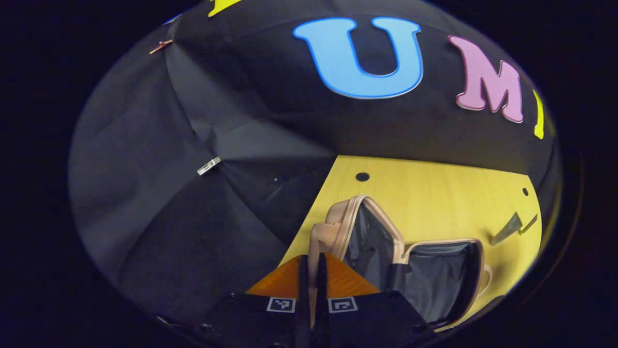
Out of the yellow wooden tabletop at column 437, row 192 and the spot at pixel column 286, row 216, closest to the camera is the yellow wooden tabletop at column 437, row 192.
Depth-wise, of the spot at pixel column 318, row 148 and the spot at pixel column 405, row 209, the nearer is the spot at pixel column 405, row 209.
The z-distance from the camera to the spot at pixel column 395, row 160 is 62.7 centimetres.
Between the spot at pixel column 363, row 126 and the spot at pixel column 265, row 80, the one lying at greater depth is the spot at pixel column 363, row 126.
